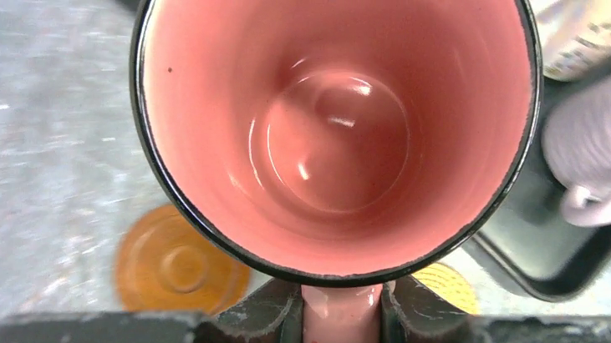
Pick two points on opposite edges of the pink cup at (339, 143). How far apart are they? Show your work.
Physical size ≈ 8.4 cm
Edges: (143, 143), (528, 143)
Apparent size = 528 − 143 = 385 px
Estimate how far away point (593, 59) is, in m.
0.289
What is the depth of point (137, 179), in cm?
30.9
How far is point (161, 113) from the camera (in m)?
0.083
